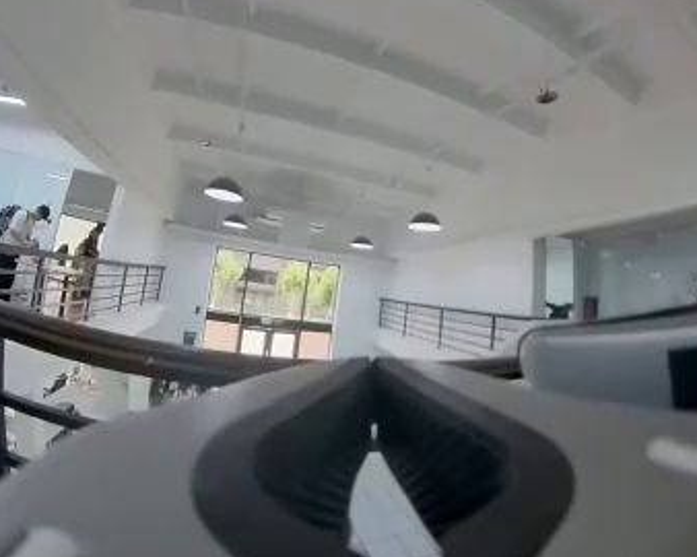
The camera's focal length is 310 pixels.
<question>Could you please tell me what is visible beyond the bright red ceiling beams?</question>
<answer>The ceiling beams are actually white or pale grey rather than bright red, and nothing can be seen beyond them.</answer>
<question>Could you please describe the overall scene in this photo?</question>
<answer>This is a wide view from an upper level of a bright, white-walled building with a high beamed ceiling and hanging lamps. Metal railings run along the upper level, a couple of people stand on the left, and large windows at the far end look out onto greenery. Dark and grey parts of what looks like a gripper fill the bottom of the view.</answer>
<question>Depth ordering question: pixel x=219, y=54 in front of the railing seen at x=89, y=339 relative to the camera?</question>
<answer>No</answer>
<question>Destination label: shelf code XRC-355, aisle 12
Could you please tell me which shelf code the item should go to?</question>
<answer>The item should go to shelf code XRC-355.</answer>
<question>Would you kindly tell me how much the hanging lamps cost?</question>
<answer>I'm sorry, but the price of the lamps can't be told from this photo.</answer>
